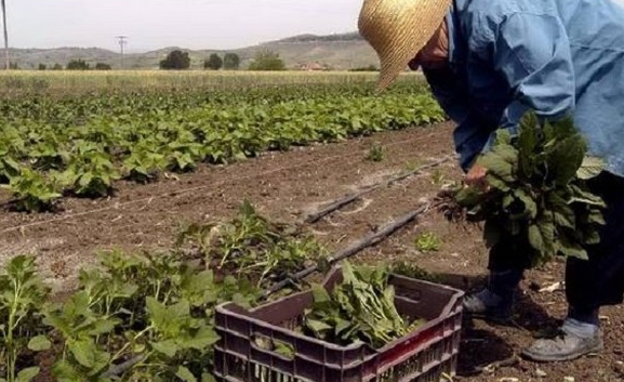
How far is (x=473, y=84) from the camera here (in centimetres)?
320

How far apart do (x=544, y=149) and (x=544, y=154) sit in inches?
1.1

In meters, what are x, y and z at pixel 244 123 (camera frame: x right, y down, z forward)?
(-0.94, -0.94, 10.36)

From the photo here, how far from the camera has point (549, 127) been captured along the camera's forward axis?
9.40ft

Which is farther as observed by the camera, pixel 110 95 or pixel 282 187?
pixel 110 95

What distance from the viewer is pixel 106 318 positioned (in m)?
2.99

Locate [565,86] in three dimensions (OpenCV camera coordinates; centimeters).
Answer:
(98, -41, 287)

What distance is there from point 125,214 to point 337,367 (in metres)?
4.54

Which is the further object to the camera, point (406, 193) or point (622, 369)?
point (406, 193)

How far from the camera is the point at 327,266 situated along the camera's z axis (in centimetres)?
424

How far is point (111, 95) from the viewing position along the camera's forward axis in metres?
24.4

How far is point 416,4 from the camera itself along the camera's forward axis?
299 centimetres

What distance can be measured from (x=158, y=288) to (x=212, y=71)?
50.1 metres

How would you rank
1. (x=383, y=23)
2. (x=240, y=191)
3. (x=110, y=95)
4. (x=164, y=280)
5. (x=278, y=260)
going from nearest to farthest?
(x=383, y=23), (x=164, y=280), (x=278, y=260), (x=240, y=191), (x=110, y=95)

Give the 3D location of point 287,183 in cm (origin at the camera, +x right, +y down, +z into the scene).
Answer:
(-27, -8, 803)

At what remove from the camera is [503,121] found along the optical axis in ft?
9.87

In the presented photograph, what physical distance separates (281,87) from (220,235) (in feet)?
95.7

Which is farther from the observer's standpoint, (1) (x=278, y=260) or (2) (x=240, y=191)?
(2) (x=240, y=191)

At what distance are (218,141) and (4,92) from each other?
75.4 ft

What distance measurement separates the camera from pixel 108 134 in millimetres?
9229

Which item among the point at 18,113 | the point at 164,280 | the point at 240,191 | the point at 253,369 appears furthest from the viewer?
the point at 18,113

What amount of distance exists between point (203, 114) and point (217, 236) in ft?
20.3

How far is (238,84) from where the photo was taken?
4118cm
